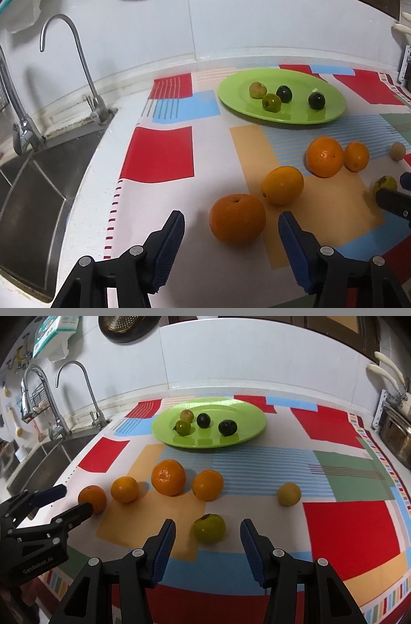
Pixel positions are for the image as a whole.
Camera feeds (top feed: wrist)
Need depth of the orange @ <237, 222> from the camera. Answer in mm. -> It's about 120 millimeters away.
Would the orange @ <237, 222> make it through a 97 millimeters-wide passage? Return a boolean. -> true
